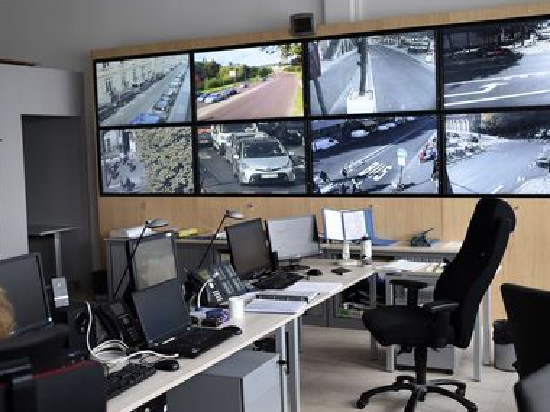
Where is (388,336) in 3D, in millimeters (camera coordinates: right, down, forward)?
(635, 728, 4072)

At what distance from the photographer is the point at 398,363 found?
4.96 metres

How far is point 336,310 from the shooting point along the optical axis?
610 cm

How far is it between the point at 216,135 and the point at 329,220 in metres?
1.89

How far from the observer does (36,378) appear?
5.63ft

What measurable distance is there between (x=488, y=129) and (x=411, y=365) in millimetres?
2134

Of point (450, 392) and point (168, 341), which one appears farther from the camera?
point (450, 392)

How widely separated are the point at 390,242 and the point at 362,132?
100 cm

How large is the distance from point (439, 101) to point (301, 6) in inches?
65.1

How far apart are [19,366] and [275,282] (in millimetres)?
2843

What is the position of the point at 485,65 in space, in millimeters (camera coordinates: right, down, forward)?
(1691, -1127, 5884)

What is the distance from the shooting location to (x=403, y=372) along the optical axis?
16.1 ft

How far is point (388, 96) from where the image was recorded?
20.6 feet

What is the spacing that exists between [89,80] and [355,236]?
375cm

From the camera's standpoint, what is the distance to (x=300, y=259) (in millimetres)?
5382

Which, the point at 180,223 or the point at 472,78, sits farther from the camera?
the point at 180,223

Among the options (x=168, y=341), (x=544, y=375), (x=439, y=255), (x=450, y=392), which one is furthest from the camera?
(x=439, y=255)

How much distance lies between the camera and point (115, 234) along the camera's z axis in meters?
7.01

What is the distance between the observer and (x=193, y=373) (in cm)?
284

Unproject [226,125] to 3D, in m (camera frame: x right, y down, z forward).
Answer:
(-0.46, -0.77, 7.04)

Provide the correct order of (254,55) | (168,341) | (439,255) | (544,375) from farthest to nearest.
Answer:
(254,55) > (439,255) > (168,341) > (544,375)

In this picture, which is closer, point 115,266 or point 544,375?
point 544,375

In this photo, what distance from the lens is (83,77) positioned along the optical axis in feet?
26.3
